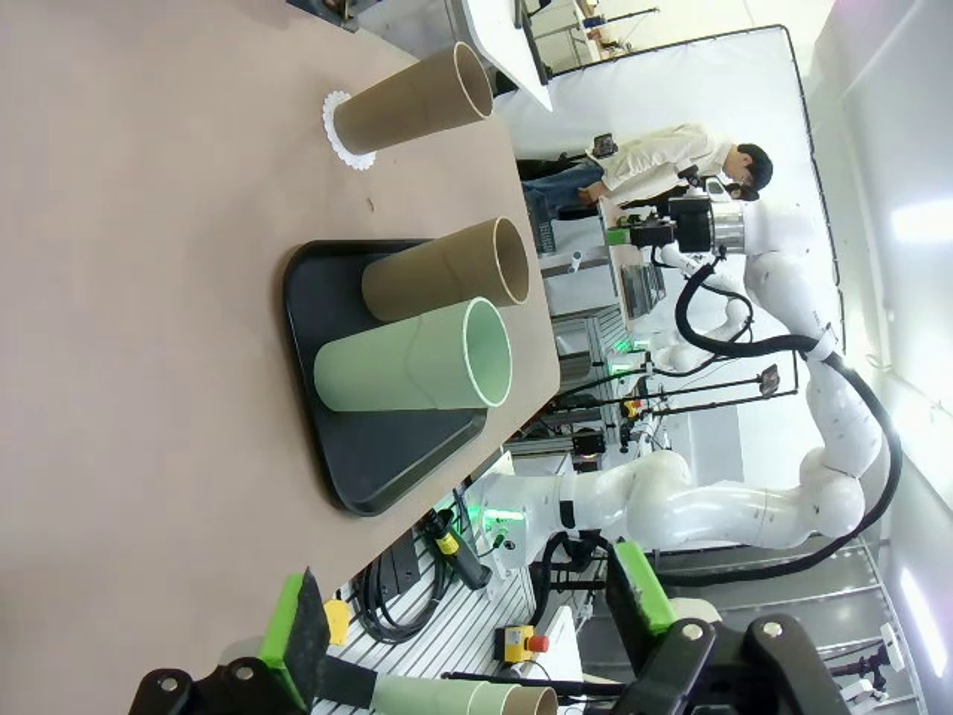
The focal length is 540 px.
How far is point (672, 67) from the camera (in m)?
2.310
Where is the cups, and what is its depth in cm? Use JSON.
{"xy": [416, 353], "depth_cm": 40.5}
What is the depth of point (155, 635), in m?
0.279
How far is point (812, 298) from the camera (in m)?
0.673
